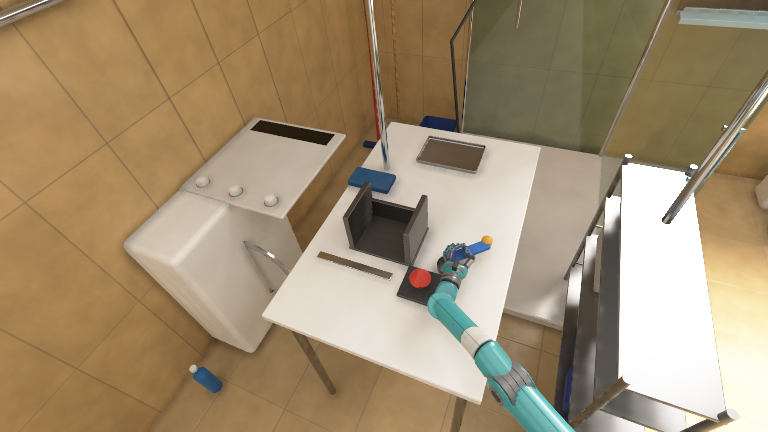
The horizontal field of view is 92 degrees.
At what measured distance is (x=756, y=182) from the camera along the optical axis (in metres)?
2.491

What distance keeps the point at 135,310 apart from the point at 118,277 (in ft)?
0.618

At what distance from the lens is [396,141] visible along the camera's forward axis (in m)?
1.721

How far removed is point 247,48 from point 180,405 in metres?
1.781

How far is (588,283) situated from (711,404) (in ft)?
2.444

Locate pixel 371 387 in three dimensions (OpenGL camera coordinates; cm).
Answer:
(-6.1, -84.2, -183.4)

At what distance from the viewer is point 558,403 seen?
154.4 cm

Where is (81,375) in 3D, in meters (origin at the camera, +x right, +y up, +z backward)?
(-1.148, -0.606, -1.418)

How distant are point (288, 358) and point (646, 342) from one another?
1.600 m

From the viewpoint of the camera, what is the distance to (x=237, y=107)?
1821 millimetres

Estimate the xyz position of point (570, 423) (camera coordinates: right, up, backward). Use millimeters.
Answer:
(619, -688, -1239)

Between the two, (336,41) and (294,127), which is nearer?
(294,127)

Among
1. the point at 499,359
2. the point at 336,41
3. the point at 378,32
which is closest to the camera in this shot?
the point at 499,359

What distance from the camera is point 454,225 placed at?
136.1 centimetres

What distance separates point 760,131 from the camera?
2.300m

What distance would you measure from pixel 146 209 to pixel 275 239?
1.944 feet

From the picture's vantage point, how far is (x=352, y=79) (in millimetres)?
2821

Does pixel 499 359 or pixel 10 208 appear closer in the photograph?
pixel 499 359

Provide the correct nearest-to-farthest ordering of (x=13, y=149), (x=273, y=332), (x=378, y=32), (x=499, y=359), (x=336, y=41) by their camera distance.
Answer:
(x=499, y=359) → (x=13, y=149) → (x=273, y=332) → (x=336, y=41) → (x=378, y=32)

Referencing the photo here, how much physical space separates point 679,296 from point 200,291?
5.443 feet

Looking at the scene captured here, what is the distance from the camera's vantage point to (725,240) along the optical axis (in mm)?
2215

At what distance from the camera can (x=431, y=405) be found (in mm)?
1757

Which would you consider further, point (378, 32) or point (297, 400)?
point (378, 32)
